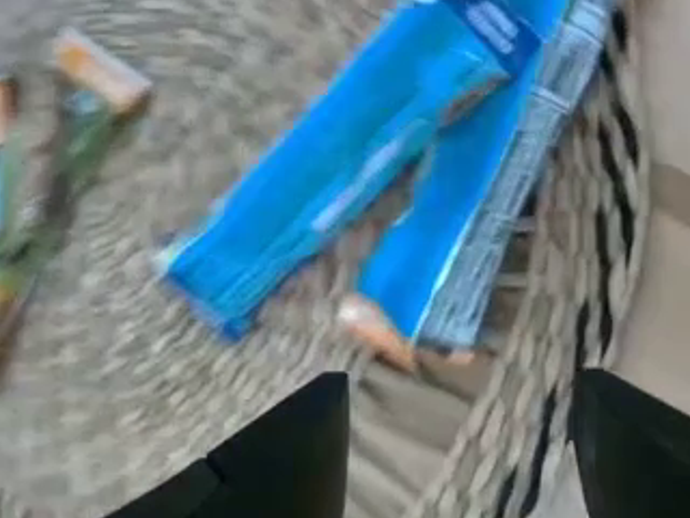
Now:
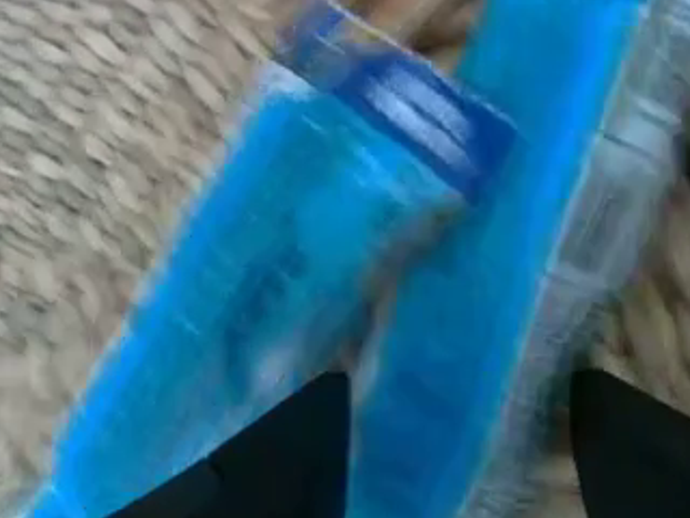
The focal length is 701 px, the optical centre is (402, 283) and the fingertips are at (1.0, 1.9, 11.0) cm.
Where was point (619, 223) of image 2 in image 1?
[572, 69]
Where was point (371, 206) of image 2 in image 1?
[458, 67]
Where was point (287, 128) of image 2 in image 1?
[415, 21]
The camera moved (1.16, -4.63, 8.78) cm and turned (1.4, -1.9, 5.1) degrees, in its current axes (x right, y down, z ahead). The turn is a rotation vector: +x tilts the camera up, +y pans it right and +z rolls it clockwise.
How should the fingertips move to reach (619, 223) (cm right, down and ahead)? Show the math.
In image 1: (572, 69)
Lens distortion: small
Without the rotation = (572, 69) rotated by (-1.4, 1.9, -5.1) degrees = (576, 71)
Shift in y = 71 - 223 = -152 px
Pixels from centre = 71 - 283 = -212 px
Depth = (focal length × move down - pixels from centre × move ahead) / shift = (701 × (-4.63) - (-212) × 8.78) / (-152) = (-3245.63 - (-1861.36)) / (-152) = -1384.27 / (-152) = 9.1 cm
Right of the camera = (x - centre x) × depth / focal length = (619 - 402) × 9.1 / 701 = 2.8 cm
Down from the camera = (y - centre y) × depth / focal length = (223 - 283) × 9.1 / 701 = -0.8 cm
Offset = (right, down, depth) - fingertips = (2.8, -0.8, 9.1) - (1.0, 1.9, 11.0) = (1.8, -2.7, -1.9) cm
Between the fingers? no
